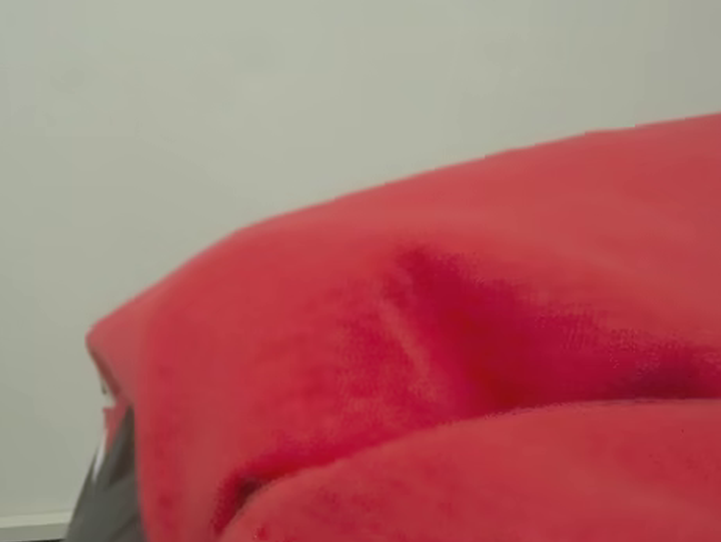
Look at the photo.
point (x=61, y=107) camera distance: 0.547 m.
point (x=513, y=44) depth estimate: 0.567 m.
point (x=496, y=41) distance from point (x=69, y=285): 0.369 m.
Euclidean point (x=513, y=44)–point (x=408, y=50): 0.071 m.
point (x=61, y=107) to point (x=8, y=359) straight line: 0.227 m.
